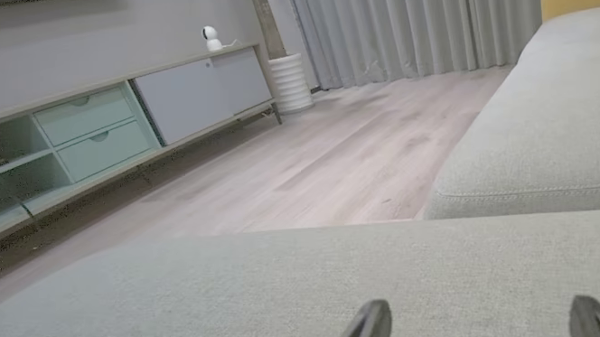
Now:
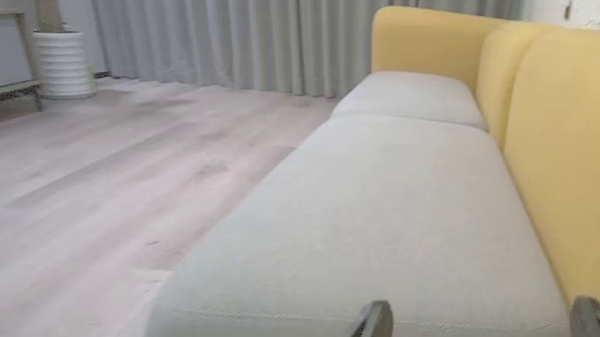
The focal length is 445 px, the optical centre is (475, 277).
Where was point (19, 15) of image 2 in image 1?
[255, 47]
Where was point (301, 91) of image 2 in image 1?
[475, 66]
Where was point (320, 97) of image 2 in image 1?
[493, 66]
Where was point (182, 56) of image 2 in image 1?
[373, 58]
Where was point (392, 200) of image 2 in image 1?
out of view
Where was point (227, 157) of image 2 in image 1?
[426, 129]
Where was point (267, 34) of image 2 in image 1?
[440, 18]
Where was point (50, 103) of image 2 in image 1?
[285, 117]
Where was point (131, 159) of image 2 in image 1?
[354, 144]
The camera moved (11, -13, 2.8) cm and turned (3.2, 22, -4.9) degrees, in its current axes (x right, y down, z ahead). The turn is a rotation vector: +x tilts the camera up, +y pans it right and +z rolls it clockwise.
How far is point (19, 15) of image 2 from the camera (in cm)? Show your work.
Match in image 1: (255, 47)
Lens distortion: too large to triangulate
Depth by eye ≈ 205.7 cm
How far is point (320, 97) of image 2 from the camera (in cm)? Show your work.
Match in image 1: (493, 66)
Lens distortion: small
With the camera's turn undone = (493, 66) rotated by (-3.2, -22, 4.9) degrees = (336, 81)
Shift in x = 336 − 320 = 16 px
Pixels from centre = 336 − 475 = -139 px
Depth = (focal length × move right − pixels from centre × move ahead) / shift = (445 × 11 − (-139) × 2.8) / 16 = (4895 − (-389.2)) / 16 = 5284.2 / 16 = 330.3 cm
